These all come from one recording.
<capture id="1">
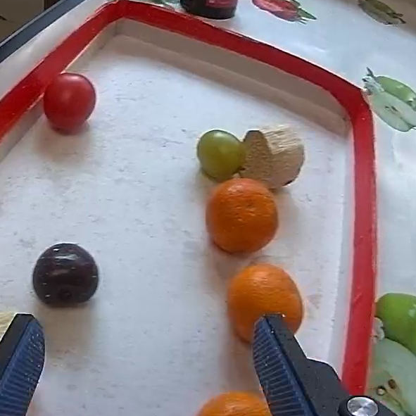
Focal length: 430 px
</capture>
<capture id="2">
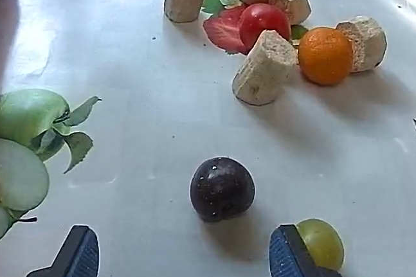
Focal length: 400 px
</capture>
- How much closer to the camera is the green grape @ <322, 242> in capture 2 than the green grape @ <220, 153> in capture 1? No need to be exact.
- 8 cm.
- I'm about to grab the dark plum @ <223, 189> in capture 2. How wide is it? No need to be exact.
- 3 cm.
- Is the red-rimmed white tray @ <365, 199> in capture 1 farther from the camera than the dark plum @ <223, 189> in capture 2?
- Yes.
